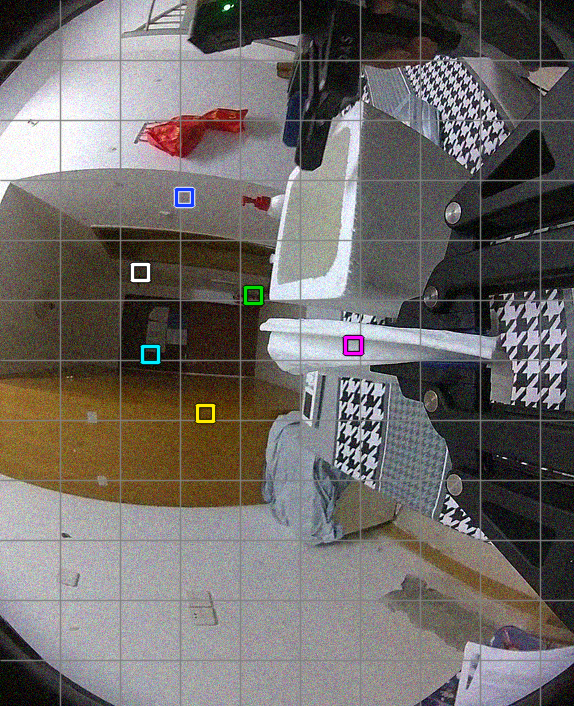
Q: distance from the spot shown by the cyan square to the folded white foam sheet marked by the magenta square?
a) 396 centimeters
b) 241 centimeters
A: a
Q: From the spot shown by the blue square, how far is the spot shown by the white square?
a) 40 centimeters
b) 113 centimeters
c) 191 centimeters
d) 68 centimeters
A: c
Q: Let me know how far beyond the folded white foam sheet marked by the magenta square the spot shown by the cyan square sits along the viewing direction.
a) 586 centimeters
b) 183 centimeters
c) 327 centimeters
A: c
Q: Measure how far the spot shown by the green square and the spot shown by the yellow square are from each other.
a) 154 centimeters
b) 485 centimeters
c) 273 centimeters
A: c
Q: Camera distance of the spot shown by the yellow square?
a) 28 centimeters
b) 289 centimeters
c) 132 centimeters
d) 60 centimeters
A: c
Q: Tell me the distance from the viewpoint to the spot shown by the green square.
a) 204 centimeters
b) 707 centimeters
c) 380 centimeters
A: c
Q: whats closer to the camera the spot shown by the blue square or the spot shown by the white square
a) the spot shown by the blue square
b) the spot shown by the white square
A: a
